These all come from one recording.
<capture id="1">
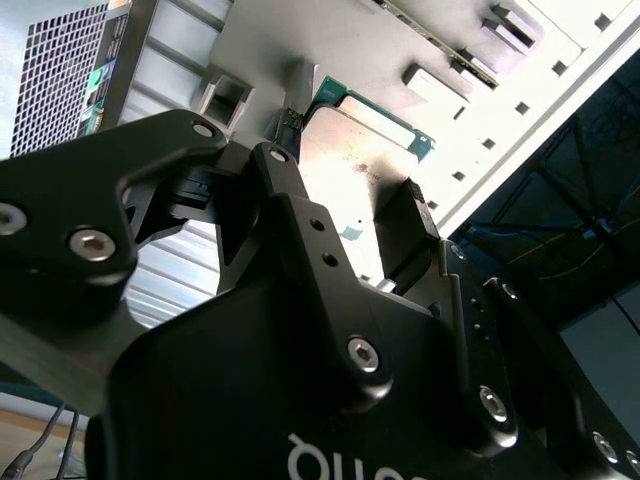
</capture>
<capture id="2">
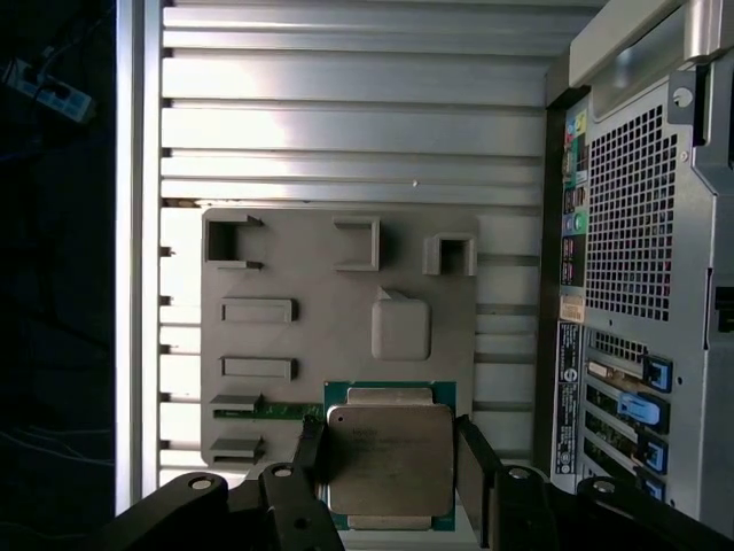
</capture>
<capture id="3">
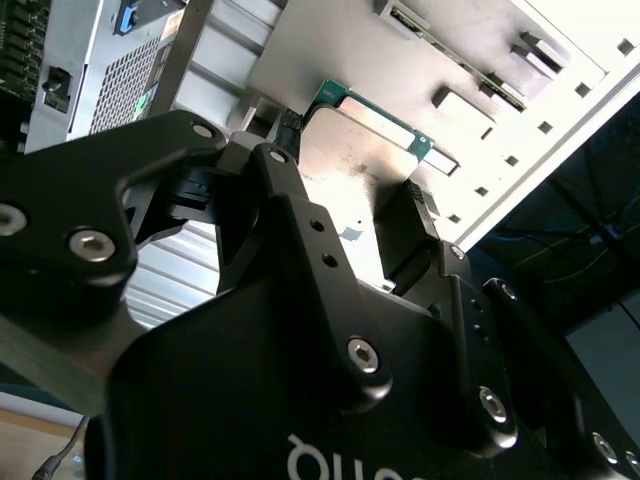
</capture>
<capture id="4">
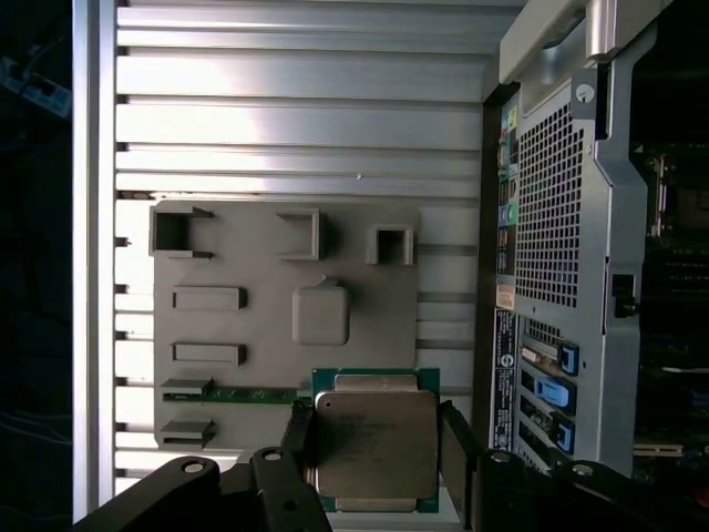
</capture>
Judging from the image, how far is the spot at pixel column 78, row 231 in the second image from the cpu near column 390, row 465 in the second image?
I get 1301 mm.
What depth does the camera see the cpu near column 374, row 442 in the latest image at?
Maybe 151 mm.
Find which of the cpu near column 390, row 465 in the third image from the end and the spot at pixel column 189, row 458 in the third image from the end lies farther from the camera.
The farther one is the spot at pixel column 189, row 458 in the third image from the end.
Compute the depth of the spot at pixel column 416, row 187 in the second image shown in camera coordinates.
About 361 mm from the camera.
